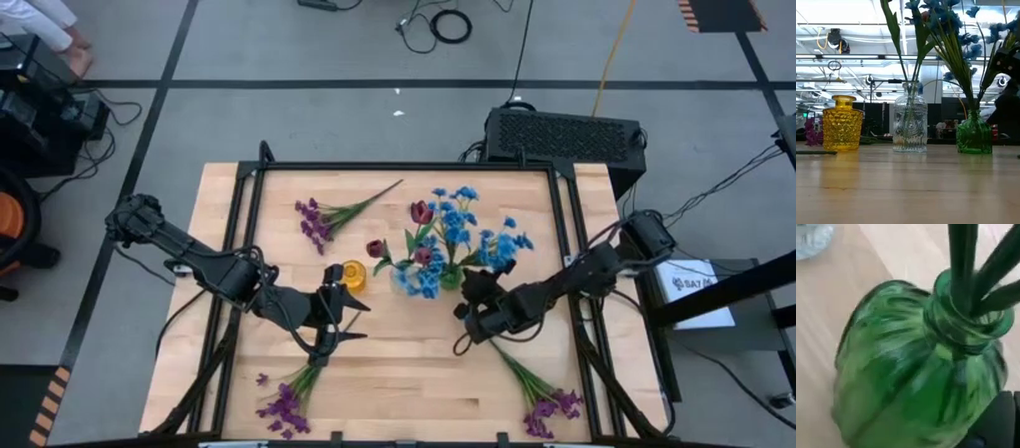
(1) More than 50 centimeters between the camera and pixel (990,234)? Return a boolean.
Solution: False
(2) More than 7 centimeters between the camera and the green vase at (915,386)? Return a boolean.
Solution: True
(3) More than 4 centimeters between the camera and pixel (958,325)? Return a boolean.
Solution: True
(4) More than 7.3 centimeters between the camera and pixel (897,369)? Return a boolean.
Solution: True
